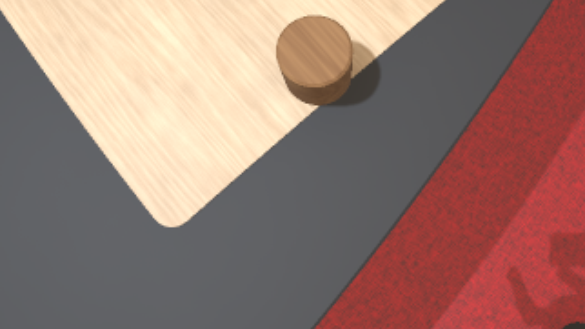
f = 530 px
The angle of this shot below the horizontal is 81°.
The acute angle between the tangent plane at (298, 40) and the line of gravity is 90°.
